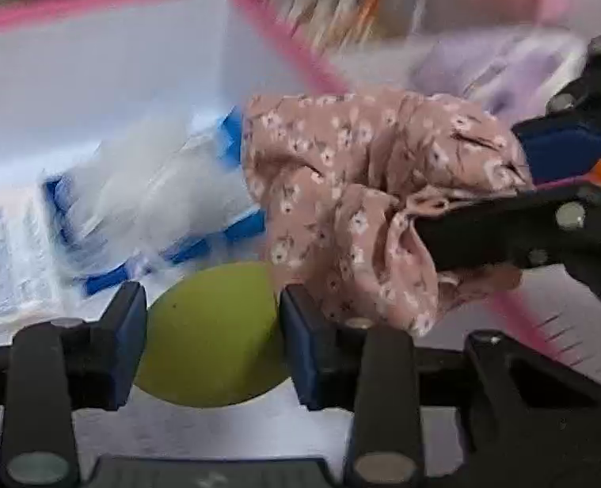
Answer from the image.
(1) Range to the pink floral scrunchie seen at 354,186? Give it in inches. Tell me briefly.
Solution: Looks like 6.2 in.
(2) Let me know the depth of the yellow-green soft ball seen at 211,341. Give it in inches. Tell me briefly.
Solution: It's roughly 6.0 in from the lens.
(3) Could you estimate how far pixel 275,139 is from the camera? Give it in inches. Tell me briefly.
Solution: Looks like 6.8 in.
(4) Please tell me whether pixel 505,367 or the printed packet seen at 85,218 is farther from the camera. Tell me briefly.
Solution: The printed packet seen at 85,218, it's more distant.
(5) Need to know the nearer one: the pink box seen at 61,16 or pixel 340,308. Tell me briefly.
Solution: Pixel 340,308.
